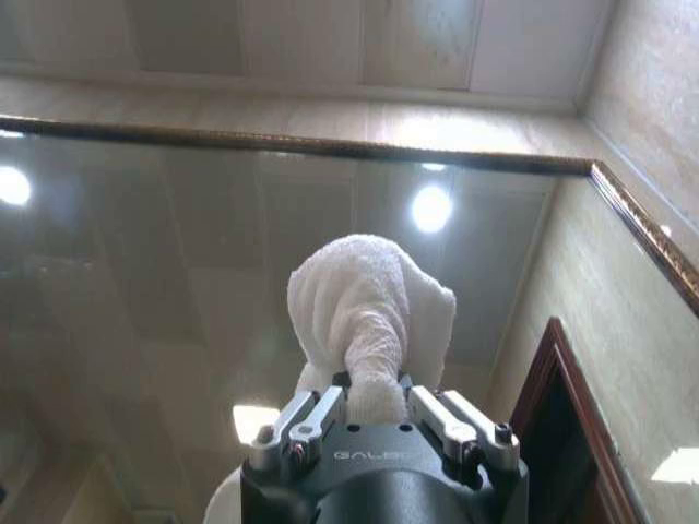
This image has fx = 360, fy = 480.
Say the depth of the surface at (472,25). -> That's 997mm.
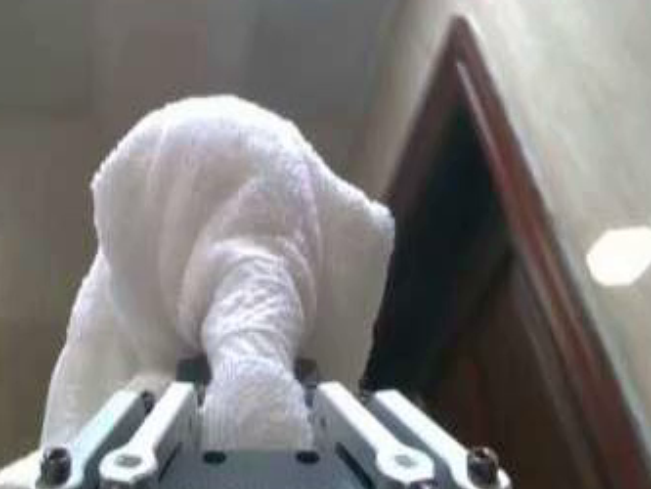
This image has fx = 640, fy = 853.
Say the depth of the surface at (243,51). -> That's 1268mm.
